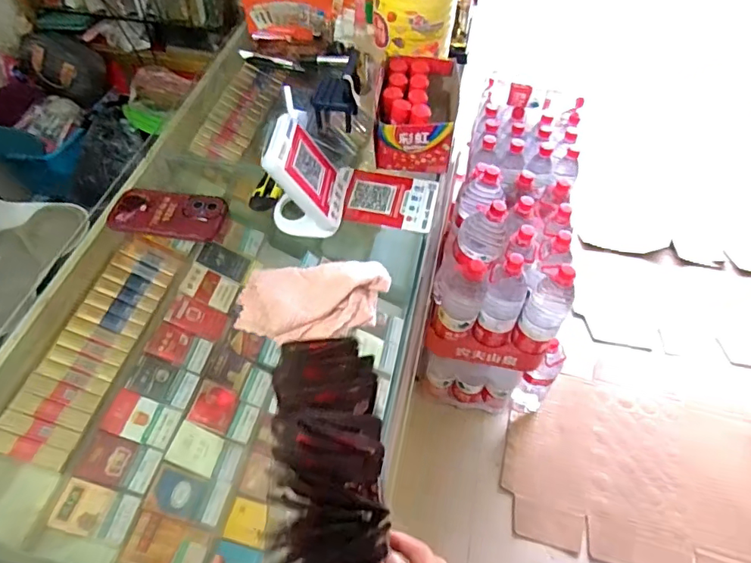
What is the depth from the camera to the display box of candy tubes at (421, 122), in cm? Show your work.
Edges: (416, 57), (416, 172)
True size parallel to the image plane: about 18.9 cm
Size in the image = 172 - 57 = 115 px
Focal length: about 500 px
Distance from the camera = focal length * true size / size in the image = 500 * 18.9 / 115 = 82.2 cm
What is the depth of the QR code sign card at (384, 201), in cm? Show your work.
Edges: (346, 194), (434, 208)
True size parallel to the image plane: about 14.0 cm
Size in the image = sqrt((434 - 346)^2 + (208 - 194)^2) = 89 px
Distance from the camera = focal length * true size / size in the image = 500 * 14.0 / 89 = 78.7 cm
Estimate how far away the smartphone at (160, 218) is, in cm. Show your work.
Edges: (111, 209), (224, 221)
True size parallel to the image plane: about 16.8 cm
Size in the image = sqrt((224 - 111)^2 + (221 - 209)^2) = 114 px
Distance from the camera = focal length * true size / size in the image = 500 * 16.8 / 114 = 73.7 cm
